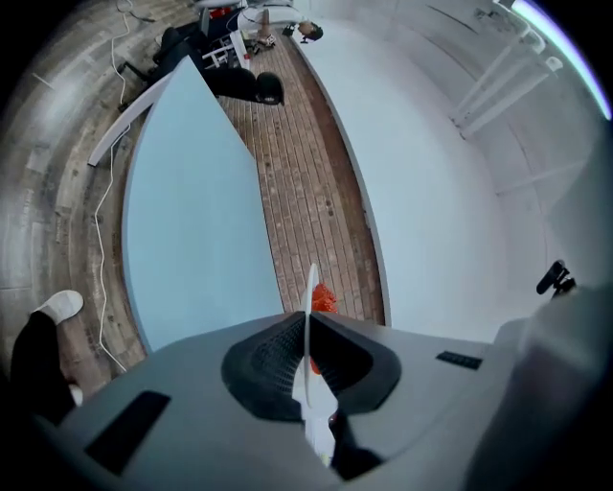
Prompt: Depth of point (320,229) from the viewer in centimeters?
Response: 92.8 cm

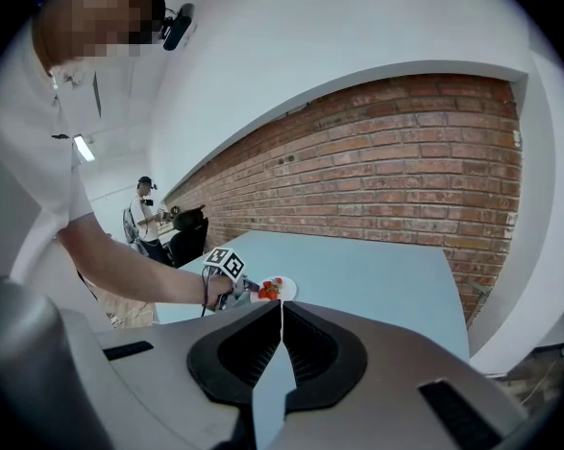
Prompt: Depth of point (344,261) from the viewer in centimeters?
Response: 53.1 cm

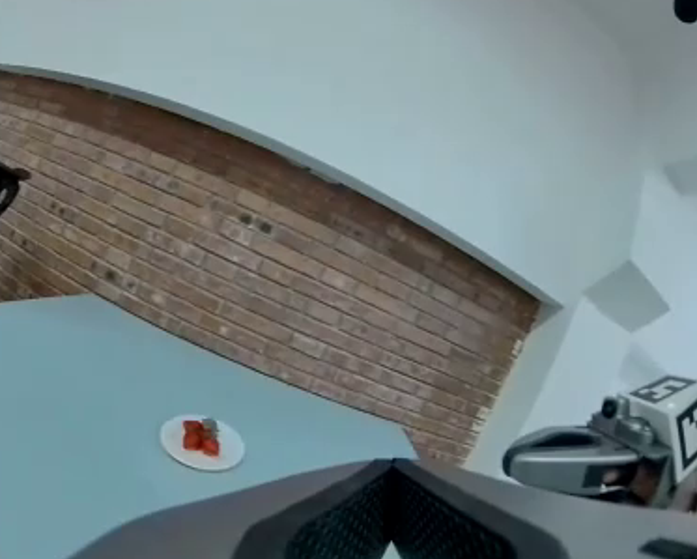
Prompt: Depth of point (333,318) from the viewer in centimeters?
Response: 91.6 cm

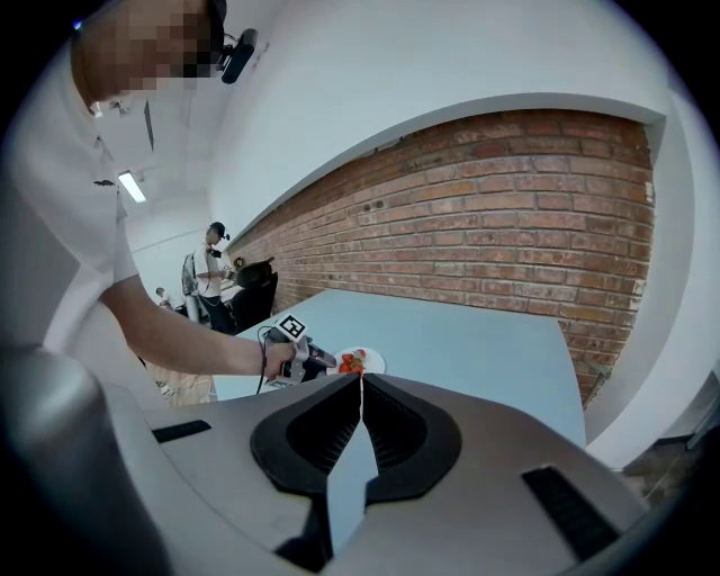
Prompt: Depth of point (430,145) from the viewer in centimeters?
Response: 47.2 cm

